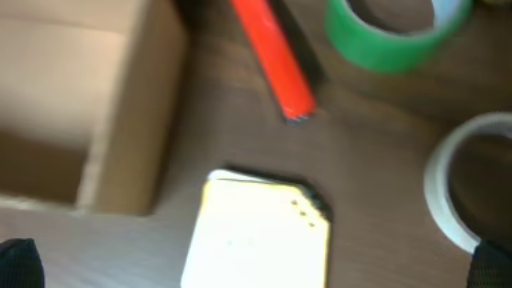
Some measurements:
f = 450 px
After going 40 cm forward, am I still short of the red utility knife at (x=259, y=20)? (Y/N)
N
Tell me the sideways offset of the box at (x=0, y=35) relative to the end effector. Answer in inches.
7.8 in left
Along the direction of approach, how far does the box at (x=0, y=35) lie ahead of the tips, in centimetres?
About 26.5 cm
